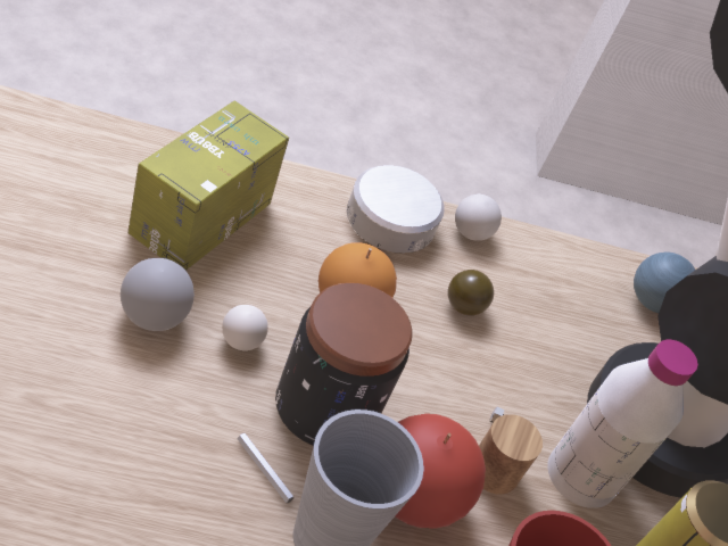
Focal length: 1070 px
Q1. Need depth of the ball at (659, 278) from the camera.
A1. 962 mm.

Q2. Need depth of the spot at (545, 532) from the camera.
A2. 725 mm.

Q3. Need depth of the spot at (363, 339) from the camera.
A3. 738 mm.

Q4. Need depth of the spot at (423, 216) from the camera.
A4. 950 mm.

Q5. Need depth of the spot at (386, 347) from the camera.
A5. 739 mm.

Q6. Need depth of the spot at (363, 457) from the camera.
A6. 725 mm.

